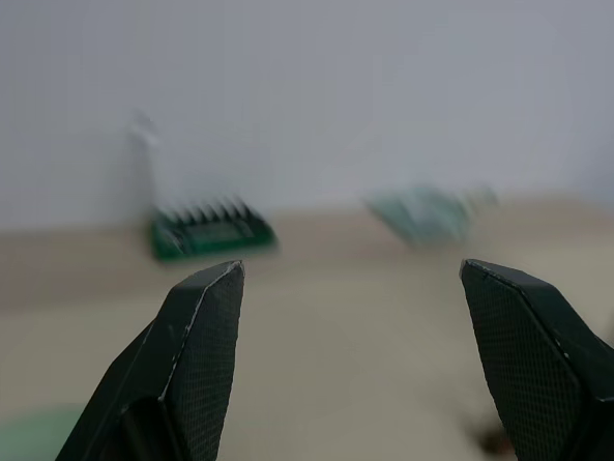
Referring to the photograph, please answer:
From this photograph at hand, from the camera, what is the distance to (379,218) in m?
0.669

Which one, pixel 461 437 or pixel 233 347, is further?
pixel 461 437

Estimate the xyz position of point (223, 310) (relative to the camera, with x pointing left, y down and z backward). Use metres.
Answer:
(0.018, 0.017, -0.086)

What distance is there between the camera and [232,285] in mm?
96

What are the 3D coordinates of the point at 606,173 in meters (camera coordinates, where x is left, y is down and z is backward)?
(-0.652, -0.125, -0.866)

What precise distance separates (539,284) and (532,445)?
2.9cm

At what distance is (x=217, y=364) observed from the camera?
8.0 centimetres

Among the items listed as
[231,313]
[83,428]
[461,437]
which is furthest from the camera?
[461,437]

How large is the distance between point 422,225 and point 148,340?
24.15 inches

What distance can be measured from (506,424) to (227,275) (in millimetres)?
64

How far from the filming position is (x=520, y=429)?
7.2 centimetres

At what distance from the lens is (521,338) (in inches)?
2.85

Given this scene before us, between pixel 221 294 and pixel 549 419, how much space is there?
64 mm

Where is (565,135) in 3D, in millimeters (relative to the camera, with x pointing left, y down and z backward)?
(-512, -189, -792)

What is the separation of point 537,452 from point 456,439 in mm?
249

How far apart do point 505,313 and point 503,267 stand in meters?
0.015

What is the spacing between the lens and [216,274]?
0.089 m

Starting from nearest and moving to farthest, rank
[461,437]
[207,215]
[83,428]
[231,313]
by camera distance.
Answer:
[83,428]
[231,313]
[461,437]
[207,215]

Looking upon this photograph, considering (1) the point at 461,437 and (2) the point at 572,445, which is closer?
(2) the point at 572,445

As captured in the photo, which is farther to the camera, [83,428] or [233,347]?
[233,347]

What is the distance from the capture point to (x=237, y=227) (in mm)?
563

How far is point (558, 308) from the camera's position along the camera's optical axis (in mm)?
70

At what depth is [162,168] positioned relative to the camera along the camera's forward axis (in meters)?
0.568
